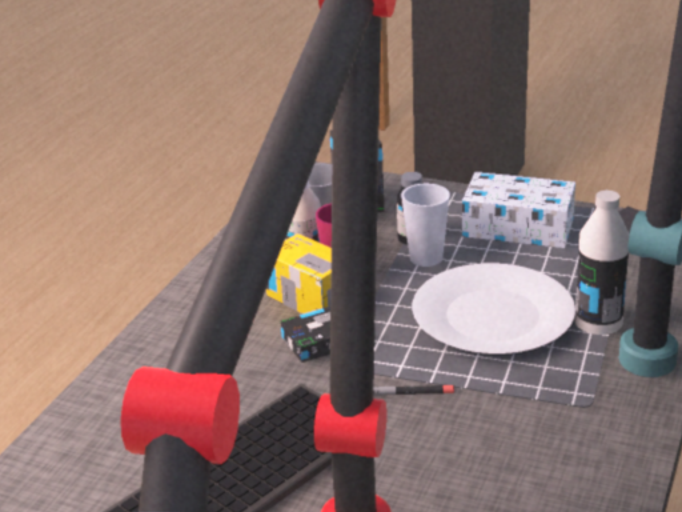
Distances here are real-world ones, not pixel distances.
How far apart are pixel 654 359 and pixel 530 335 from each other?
0.172 meters

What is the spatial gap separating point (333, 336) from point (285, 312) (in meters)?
0.507

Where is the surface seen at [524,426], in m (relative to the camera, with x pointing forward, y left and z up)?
(1.459, -0.223, -0.206)

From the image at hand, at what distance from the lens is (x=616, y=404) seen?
1485 mm

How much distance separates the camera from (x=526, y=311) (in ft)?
5.443

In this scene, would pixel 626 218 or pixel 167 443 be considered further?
pixel 626 218

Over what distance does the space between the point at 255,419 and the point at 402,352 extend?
238mm

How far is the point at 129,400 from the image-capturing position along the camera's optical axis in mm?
791

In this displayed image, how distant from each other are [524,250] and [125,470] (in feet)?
2.307

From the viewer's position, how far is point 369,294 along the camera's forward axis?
3.859 feet

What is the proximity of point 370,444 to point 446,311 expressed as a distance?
49.2 cm

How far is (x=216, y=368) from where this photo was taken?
81.7cm

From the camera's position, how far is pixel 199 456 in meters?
0.787

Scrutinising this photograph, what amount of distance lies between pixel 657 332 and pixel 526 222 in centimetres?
35.1

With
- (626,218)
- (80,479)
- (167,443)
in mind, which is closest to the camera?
(167,443)

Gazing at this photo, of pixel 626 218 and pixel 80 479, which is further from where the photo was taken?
pixel 626 218

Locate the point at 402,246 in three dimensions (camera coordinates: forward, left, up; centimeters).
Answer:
(183.3, -9.5, 1.5)

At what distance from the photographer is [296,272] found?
1660 mm

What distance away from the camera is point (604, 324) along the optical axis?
1.602m

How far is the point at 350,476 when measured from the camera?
1.241 m

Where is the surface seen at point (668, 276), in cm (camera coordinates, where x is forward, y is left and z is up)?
(146.6, -40.1, -2.5)

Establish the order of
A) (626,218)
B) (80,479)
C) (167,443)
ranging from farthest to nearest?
(626,218)
(80,479)
(167,443)
